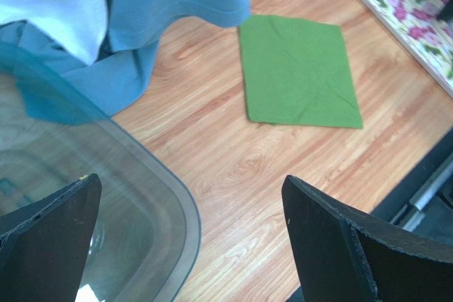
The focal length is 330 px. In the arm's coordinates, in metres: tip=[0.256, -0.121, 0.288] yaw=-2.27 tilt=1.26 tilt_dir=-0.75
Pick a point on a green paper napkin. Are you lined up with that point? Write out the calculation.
Green paper napkin: at (300, 93)
Where the gripper would land, going straight down: (156, 241)
Gap right in the image: about 0.218 m
Gap up in the image: about 0.233 m
Image right, in the arm's axes = (cos(yaw), sin(yaw)) = (cos(-2.27), sin(-2.27)) = (-0.644, -0.765)
Image up, in the arm's axes = (-sin(yaw), cos(yaw)) = (0.765, -0.644)
Move = gap right * image right + gap up * image up = 0.218 * (-0.644, -0.765) + 0.233 * (0.765, -0.644) = (0.038, -0.317) m
New position = tip + move = (0.256, -0.121) + (0.038, -0.317) = (0.294, -0.438) m
Distance to move = sqrt(0.038^2 + (-0.317)^2) = 0.319 m
Lined up (within 0.02 m)? 0.319 >= 0.02, so no
